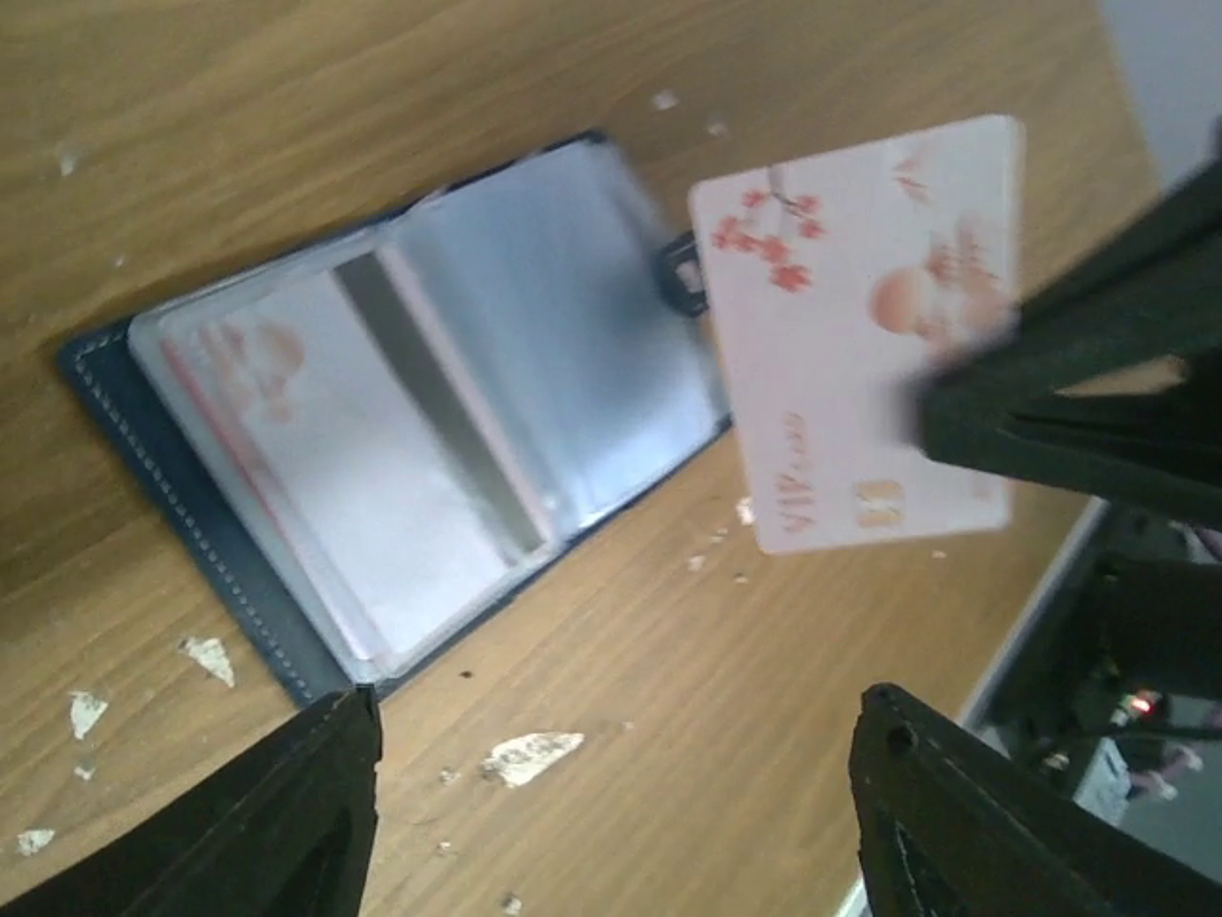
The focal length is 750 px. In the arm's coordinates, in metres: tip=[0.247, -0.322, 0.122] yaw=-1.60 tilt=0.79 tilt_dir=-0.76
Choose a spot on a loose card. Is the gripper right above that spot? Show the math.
Loose card: at (869, 325)
Where the gripper would land: (384, 653)
Gap right in the picture ≈ 0.060 m
Gap up in the picture ≈ 0.064 m
Picture right, in the arm's axes = (cos(yaw), sin(yaw)) = (cos(-1.60), sin(-1.60)) = (-0.029, -1.000)
Picture up, in the arm's axes = (-sin(yaw), cos(yaw)) = (1.000, -0.029)
Move = gap right · picture right + gap up · picture up = 0.060 · (-0.029, -1.000) + 0.064 · (1.000, -0.029) = (0.062, -0.062) m
Goal = tip + move = (0.247, -0.322) + (0.062, -0.062) = (0.309, -0.384) m
Distance to move = √(0.062² + (-0.062)²) = 0.088 m
Lined up (within 0.02 m)? 0.088 ≥ 0.02, so no
